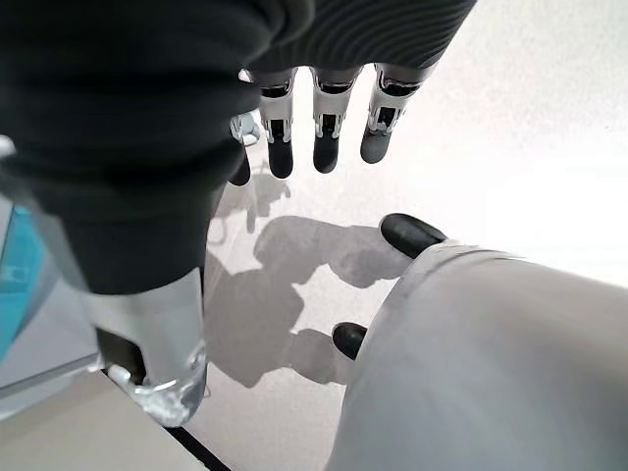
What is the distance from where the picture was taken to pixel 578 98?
51.5 cm

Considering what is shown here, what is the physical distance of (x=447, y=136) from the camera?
1.934 ft

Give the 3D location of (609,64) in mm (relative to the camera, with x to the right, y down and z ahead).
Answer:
(506, -293, 496)

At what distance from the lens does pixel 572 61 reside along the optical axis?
1.690 ft

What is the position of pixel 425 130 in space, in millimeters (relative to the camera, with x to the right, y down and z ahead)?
(232, -214, 603)

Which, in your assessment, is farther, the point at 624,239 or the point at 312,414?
the point at 312,414

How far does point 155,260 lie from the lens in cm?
5.7

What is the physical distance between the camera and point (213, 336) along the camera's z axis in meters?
0.81

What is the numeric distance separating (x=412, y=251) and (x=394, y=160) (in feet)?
0.64

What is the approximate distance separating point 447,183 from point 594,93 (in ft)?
0.88

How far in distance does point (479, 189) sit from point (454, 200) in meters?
0.05

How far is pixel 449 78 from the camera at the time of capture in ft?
1.92

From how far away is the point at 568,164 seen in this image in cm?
52.3

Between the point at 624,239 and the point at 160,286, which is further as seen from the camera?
the point at 624,239

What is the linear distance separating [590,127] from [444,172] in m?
0.24

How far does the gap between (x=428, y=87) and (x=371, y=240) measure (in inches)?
12.83

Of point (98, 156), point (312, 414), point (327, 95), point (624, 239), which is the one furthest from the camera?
point (312, 414)

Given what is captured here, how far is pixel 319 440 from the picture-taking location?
74.3cm

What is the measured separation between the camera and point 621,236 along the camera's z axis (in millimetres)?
500

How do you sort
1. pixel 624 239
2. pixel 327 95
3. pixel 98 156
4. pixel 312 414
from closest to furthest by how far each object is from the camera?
pixel 98 156 < pixel 327 95 < pixel 624 239 < pixel 312 414

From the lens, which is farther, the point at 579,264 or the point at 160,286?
the point at 579,264

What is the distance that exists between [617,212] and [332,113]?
62.4 centimetres

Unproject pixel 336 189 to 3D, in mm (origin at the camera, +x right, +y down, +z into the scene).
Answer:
(60, -108, 675)
